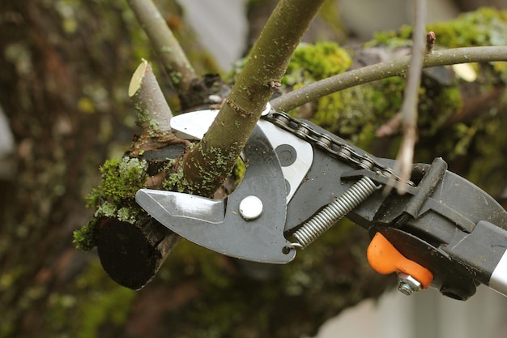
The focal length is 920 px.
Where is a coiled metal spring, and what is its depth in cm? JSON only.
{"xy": [334, 212], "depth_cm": 53.4}
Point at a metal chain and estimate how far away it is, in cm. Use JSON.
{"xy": [330, 145], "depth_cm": 55.9}
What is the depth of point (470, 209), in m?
0.537
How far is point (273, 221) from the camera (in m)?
0.537
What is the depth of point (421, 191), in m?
0.531
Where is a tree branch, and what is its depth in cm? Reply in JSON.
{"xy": [149, 101], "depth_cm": 57.8}
